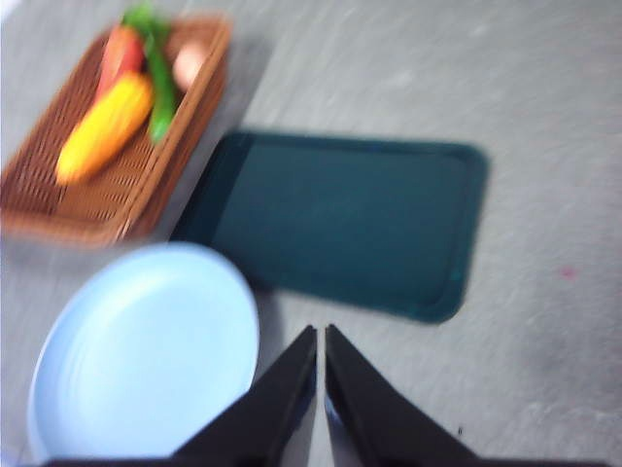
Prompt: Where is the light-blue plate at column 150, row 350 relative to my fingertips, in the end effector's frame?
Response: left: 5.6 inches, down: 6.2 inches and forward: 8.2 inches

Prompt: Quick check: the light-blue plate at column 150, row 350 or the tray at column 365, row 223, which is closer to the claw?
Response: the tray

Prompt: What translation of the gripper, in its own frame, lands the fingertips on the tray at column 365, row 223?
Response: right: 1.5 inches, down: 2.1 inches and forward: 9.5 inches

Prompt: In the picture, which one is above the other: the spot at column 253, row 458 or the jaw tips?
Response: the jaw tips

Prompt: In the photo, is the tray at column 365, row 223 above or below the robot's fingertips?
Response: above

